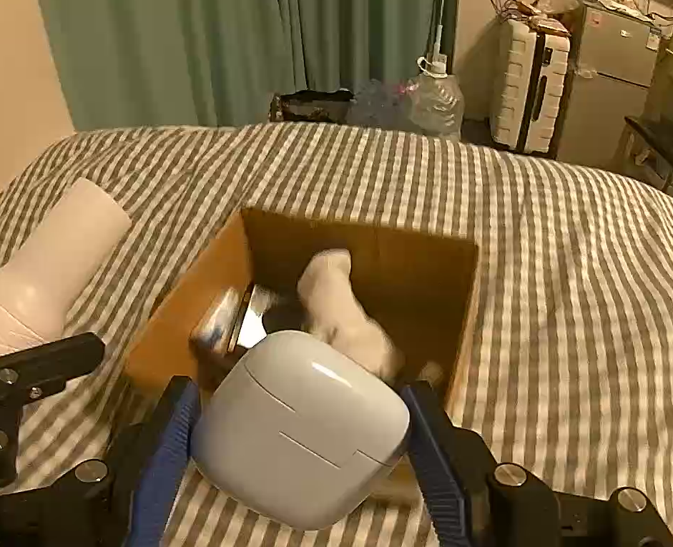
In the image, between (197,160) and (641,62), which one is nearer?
(197,160)

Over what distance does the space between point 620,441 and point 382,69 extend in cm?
225.0

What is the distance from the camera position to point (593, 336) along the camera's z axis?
0.357 m

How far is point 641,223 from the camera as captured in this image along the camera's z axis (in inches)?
19.02

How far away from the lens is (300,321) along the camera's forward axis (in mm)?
362

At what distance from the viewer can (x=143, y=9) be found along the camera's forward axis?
1019 millimetres

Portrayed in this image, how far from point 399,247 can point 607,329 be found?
21.5cm

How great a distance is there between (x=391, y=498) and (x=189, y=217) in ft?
1.243

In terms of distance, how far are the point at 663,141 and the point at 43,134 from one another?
1955mm

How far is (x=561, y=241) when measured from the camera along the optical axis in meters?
0.460

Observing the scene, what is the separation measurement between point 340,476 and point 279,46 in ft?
7.547

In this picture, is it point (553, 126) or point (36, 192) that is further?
point (553, 126)

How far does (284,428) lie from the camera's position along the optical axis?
9.9 cm

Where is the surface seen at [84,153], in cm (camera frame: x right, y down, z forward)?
(-40.1, -19.5, 60.7)

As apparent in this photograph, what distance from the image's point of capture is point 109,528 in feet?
0.192

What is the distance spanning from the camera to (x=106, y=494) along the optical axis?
0.213 ft

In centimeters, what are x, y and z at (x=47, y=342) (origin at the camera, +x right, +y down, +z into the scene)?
(-10.6, 2.6, 13.7)

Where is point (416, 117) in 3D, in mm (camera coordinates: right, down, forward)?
(325, -616, 1659)

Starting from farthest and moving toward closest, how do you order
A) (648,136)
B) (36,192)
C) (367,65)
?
(367,65) → (648,136) → (36,192)

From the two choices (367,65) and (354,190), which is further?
(367,65)

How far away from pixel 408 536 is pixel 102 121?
44.91 inches

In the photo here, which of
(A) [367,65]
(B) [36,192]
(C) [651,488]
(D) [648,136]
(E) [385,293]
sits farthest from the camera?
(A) [367,65]

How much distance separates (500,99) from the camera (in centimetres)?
178.0
